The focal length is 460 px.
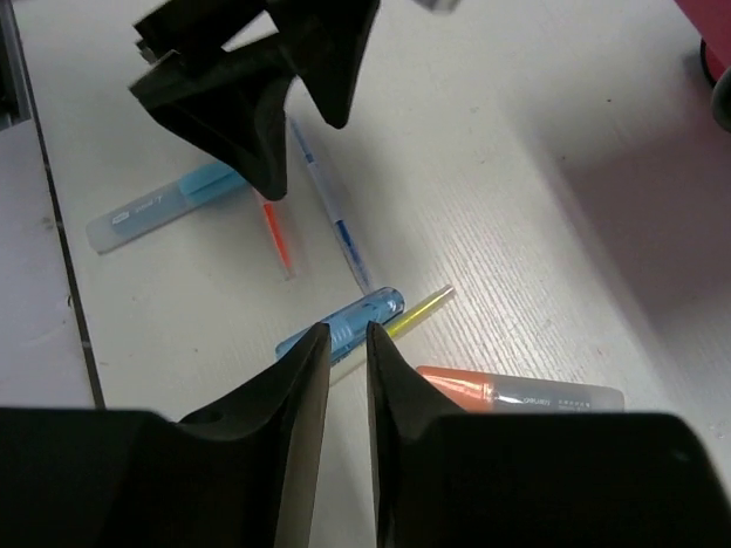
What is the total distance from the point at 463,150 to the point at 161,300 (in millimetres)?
230

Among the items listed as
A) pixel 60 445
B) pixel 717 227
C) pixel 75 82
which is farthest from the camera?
pixel 75 82

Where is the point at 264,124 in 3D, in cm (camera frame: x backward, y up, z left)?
(-19.5, 6.3, 4.3)

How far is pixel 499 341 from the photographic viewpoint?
277mm

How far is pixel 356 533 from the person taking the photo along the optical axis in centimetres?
25.5

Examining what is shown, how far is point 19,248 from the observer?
12.92 inches

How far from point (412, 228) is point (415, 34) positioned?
0.158 metres

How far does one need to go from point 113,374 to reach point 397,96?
0.273 m

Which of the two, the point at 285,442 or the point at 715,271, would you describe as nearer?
the point at 285,442

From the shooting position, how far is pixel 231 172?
31.6 cm

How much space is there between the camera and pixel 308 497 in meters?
0.099

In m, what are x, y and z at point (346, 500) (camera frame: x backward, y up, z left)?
(-0.261, -0.131, 0.011)

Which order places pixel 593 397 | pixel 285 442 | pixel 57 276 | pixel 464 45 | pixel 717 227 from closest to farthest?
pixel 285 442 < pixel 593 397 < pixel 717 227 < pixel 57 276 < pixel 464 45

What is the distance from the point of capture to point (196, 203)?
31.8 cm

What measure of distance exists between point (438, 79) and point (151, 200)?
224mm

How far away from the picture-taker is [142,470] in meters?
0.033

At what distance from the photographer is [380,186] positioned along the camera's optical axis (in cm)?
31.5

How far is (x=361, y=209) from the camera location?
1.023 feet

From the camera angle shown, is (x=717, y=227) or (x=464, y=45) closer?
(x=717, y=227)

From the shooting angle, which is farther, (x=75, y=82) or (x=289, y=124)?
(x=75, y=82)

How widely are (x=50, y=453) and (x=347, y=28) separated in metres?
0.232

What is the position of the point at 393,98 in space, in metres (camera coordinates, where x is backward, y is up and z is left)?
(-0.334, 0.127, -0.020)

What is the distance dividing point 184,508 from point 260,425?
0.028 metres
